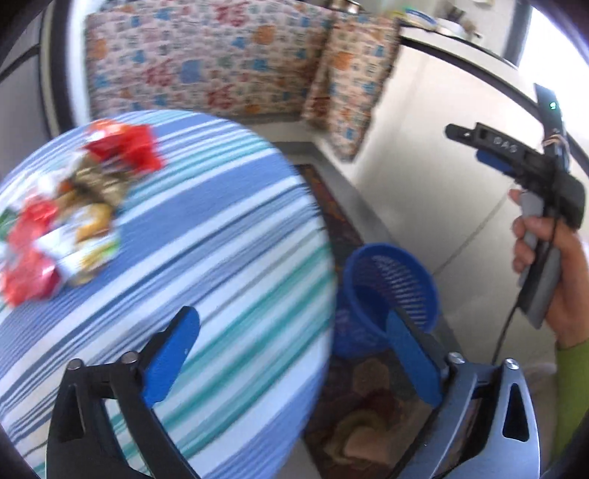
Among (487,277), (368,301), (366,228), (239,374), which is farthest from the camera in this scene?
(366,228)

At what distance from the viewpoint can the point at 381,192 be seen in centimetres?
78.1

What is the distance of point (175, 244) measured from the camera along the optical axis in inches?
7.67

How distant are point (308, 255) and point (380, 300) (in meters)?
0.496

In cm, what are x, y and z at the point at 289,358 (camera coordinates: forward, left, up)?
(15.8, 0.4, -9.1)

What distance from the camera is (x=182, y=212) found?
21.9cm

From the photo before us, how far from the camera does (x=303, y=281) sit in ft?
0.669

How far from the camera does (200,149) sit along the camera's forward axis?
297 mm

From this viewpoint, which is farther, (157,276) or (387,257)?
(387,257)

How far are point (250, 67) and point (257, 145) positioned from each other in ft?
2.014

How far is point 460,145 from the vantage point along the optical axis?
456mm

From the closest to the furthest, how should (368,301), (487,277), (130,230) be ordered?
(130,230)
(487,277)
(368,301)

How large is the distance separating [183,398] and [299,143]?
1.098 meters

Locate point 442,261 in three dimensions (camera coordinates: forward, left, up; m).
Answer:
(0.586, -0.448, -0.064)

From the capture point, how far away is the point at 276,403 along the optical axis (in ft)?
0.438

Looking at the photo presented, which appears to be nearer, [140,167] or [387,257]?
[140,167]

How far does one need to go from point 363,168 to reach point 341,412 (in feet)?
2.740

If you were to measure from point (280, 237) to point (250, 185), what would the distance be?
81 mm

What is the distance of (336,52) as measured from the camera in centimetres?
64.9

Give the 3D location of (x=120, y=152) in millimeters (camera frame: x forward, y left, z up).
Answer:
(212, 217, 111)

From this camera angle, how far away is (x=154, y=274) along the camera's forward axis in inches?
6.71

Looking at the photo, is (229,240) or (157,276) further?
(229,240)

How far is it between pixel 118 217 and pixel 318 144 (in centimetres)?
101.3
